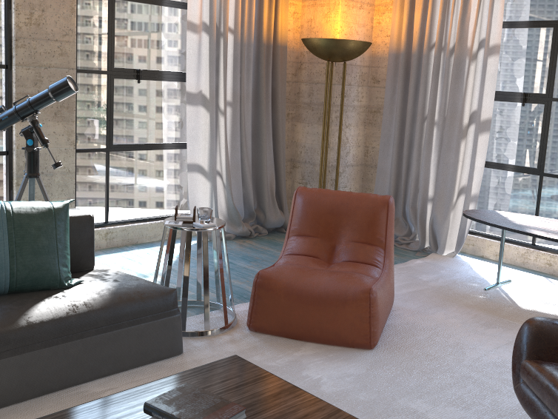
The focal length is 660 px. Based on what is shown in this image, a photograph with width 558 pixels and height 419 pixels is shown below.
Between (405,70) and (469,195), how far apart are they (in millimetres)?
1334

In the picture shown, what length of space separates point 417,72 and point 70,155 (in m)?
3.10

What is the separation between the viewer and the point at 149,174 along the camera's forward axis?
5.73 metres

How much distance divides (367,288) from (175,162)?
2797 millimetres

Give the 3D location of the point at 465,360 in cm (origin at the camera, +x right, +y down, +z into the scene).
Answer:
(102, 83, 358)

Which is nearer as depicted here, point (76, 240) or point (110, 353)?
point (110, 353)

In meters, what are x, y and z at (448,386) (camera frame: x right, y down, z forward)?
(0.84, 0.88, 3.27)

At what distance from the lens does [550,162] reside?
5375 mm

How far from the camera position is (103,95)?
209 inches

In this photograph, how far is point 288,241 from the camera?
431 cm

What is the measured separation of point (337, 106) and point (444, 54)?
45.1 inches

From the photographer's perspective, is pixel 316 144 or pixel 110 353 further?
pixel 316 144

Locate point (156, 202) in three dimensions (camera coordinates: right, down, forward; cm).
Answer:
(-108, -6, 583)

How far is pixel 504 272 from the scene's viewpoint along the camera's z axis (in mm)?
5306

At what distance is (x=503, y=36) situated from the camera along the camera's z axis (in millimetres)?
5566

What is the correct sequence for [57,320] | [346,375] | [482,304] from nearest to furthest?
[57,320], [346,375], [482,304]

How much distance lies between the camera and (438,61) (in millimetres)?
5734

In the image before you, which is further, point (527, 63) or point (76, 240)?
point (527, 63)

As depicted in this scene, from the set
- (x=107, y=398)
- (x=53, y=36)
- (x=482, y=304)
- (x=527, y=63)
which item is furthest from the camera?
(x=527, y=63)

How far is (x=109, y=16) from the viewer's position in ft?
17.1

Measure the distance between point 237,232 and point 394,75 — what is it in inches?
82.7

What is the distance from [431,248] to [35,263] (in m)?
3.65

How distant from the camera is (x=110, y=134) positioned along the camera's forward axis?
5398mm
